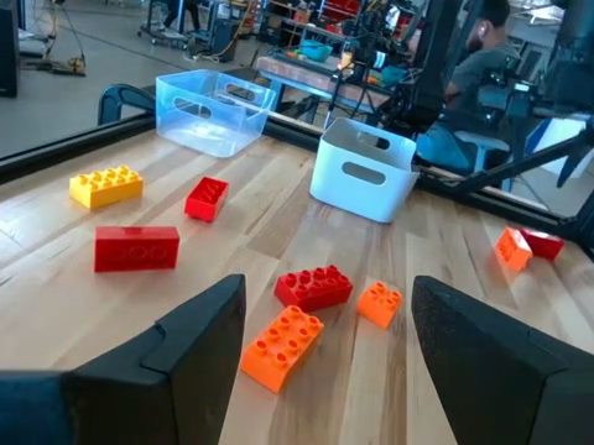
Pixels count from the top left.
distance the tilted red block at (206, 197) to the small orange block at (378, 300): 21 cm
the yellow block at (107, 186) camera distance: 40 cm
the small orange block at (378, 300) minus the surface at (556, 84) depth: -11 cm
